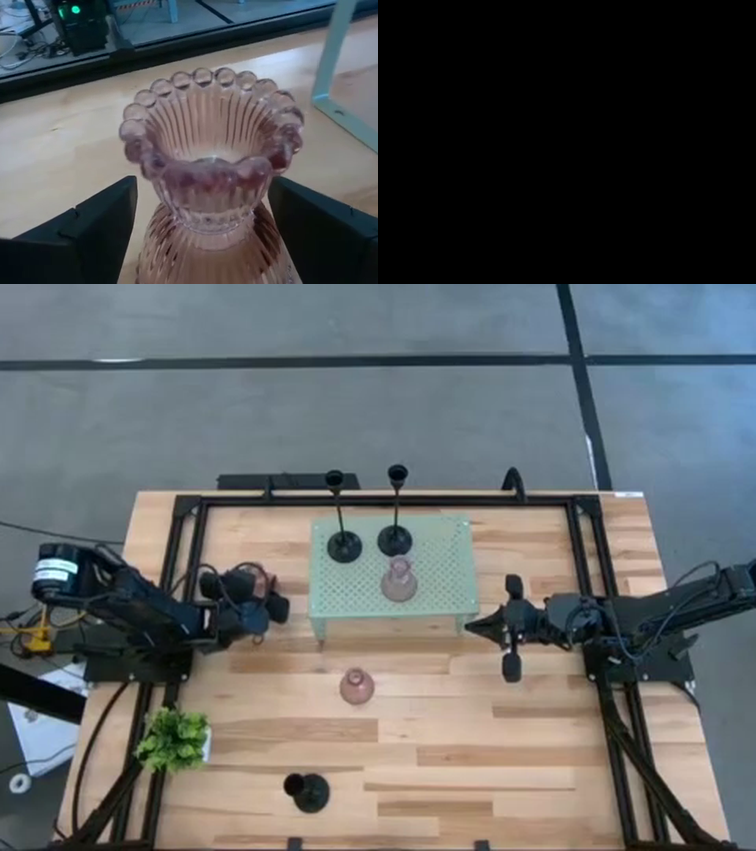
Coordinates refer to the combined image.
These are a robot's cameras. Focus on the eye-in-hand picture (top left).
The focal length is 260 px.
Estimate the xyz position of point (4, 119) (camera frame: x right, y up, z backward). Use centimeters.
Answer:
(-17.5, 2.1, -23.4)

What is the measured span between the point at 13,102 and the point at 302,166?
27.7cm

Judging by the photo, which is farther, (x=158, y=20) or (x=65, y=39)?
(x=158, y=20)

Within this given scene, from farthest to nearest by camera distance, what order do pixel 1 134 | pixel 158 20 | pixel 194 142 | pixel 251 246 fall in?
pixel 158 20, pixel 1 134, pixel 194 142, pixel 251 246

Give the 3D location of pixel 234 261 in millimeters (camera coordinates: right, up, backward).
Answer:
(18, -48, -102)

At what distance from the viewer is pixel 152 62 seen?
0.273 meters

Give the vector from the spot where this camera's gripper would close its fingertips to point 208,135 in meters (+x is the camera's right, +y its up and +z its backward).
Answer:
(0.003, 0.024, -0.015)

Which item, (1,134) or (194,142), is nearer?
(194,142)

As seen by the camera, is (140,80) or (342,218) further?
(140,80)

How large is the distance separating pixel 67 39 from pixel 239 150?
2680 millimetres

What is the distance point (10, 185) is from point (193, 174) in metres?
0.164

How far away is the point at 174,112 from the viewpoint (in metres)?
0.114

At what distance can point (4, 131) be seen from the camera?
22.0 cm

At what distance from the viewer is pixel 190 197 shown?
0.080m

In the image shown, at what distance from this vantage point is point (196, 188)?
0.076m

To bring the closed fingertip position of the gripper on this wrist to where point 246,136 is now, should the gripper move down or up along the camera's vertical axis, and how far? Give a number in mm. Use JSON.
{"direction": "up", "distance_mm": 23}

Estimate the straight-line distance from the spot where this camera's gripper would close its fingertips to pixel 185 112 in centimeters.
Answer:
3.5

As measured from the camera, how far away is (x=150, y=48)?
0.855 feet

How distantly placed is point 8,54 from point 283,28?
2932 millimetres

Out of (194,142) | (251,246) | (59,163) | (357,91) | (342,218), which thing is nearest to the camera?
(342,218)

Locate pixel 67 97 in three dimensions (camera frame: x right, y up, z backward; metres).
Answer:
(-0.124, 0.046, -0.257)

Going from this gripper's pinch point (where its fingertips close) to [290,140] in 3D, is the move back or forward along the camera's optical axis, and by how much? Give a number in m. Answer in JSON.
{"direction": "back", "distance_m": 0.024}

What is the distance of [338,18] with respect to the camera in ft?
0.595

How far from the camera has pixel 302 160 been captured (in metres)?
0.185

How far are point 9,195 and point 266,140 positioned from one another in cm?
17.2

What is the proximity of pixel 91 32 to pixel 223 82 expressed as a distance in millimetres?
2652

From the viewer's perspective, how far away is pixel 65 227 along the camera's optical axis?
63 mm
